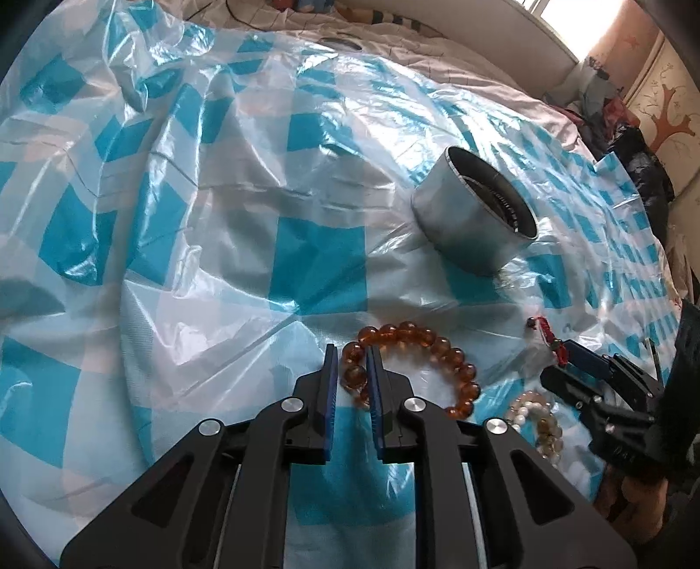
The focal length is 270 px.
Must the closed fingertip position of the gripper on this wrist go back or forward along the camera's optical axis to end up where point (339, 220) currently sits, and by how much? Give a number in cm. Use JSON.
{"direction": "forward", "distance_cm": 2.9}

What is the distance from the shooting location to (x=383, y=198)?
0.578 feet

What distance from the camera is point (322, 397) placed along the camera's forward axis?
0.083m

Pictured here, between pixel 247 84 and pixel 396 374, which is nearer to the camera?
pixel 396 374

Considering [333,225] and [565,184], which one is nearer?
[333,225]

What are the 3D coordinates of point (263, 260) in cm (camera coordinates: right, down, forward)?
(-4.5, -1.3, 13.9)

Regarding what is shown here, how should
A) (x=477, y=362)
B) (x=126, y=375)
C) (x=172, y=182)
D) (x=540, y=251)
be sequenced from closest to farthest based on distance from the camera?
(x=126, y=375), (x=172, y=182), (x=477, y=362), (x=540, y=251)

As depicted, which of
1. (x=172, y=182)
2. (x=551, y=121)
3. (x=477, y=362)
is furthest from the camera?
(x=551, y=121)

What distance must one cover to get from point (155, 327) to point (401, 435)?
97 mm

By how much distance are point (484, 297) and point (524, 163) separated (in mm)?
301

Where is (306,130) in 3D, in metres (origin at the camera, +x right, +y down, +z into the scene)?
(-0.031, -0.116, 0.178)

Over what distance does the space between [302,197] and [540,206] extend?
0.272 m

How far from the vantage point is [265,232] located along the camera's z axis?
143 mm

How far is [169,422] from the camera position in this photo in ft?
0.238

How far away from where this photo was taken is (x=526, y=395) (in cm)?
14.1

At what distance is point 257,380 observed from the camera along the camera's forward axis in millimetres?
102

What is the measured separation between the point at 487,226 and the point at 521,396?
11.4cm

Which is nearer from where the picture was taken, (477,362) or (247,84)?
(477,362)

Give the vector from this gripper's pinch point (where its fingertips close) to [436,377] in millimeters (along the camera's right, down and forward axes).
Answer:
(49, 16, 6)

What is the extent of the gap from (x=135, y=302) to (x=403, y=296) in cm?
13.5

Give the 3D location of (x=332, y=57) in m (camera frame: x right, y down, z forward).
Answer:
(-0.026, -0.394, 0.344)

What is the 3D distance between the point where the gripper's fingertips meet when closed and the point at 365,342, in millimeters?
11

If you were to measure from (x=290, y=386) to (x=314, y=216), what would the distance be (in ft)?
0.316

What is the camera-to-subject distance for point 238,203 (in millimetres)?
140

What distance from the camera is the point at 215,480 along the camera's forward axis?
5.0 cm

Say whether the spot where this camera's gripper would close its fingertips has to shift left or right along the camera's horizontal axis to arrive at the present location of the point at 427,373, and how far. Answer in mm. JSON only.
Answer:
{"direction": "right", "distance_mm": 43}

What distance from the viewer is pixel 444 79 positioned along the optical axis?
1.593 ft
